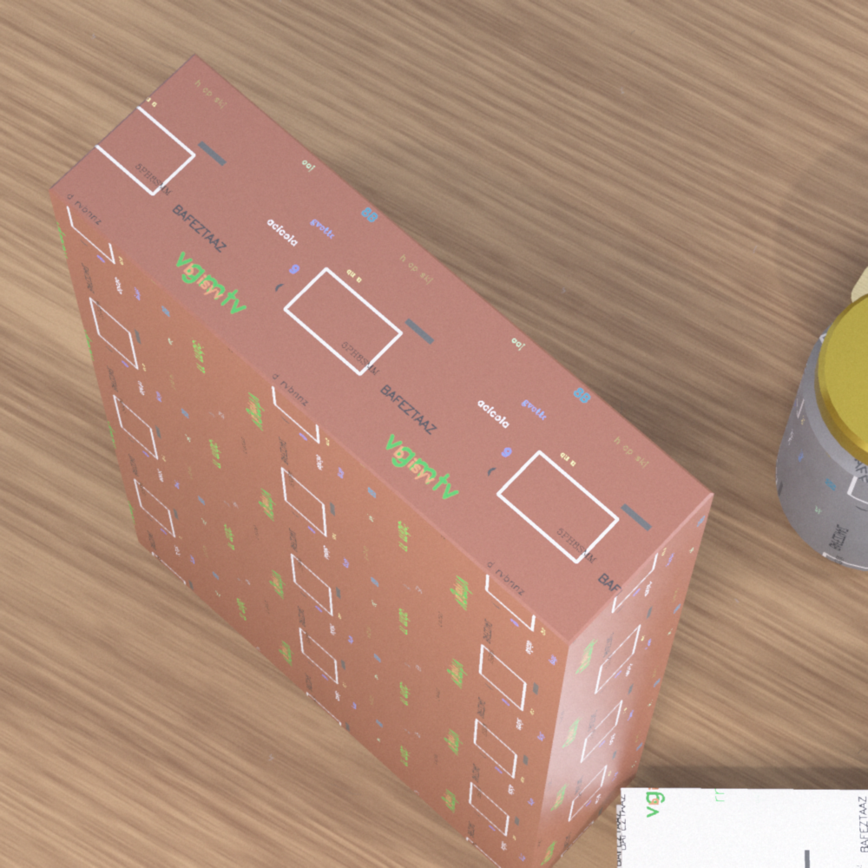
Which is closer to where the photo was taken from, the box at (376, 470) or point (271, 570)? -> box at (376, 470)
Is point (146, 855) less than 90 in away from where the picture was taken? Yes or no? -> Yes
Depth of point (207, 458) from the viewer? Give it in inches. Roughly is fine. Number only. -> 38
